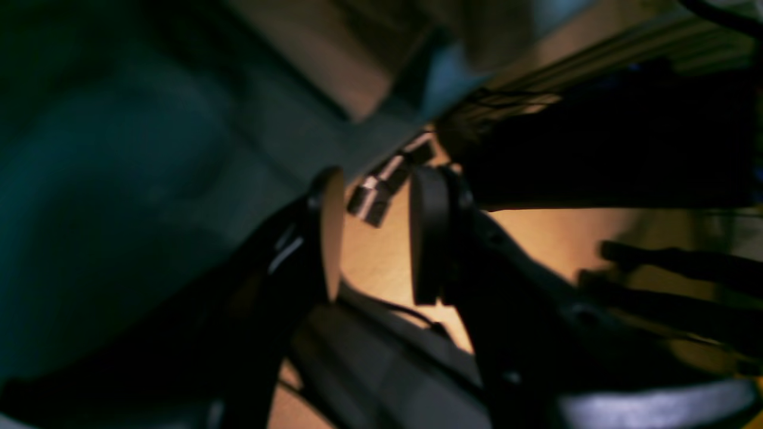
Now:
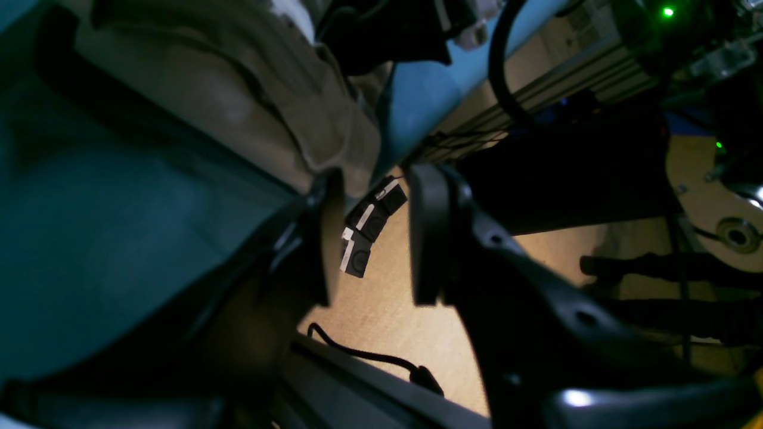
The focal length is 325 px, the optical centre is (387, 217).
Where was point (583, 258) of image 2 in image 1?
[603, 243]
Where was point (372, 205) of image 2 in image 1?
[399, 156]
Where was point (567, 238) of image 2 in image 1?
[591, 219]
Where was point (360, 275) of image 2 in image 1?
[377, 225]
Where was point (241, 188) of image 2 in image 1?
[282, 109]
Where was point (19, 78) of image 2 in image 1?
out of view
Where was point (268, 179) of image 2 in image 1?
[311, 103]
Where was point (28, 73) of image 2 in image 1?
out of view
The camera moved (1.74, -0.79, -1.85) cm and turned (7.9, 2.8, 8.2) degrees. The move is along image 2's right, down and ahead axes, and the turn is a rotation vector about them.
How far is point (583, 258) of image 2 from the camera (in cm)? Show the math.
Same point in image 1: (603, 243)
Lens distortion: small
Without the rotation = (603, 243) rotated by (-7.9, -2.8, -8.2) degrees = (588, 257)
Shift in x = 588 − 583 = 5 px, too small to triangulate
Estimated depth ≈ 164.1 cm
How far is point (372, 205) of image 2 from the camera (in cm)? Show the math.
Same point in image 1: (399, 156)
Lens distortion: small
Without the rotation = (399, 156) rotated by (-7.9, -2.8, -8.2) degrees = (378, 201)
Shift in x = 378 − 372 = 6 px, too small to triangulate
Estimated depth ≈ 107.3 cm
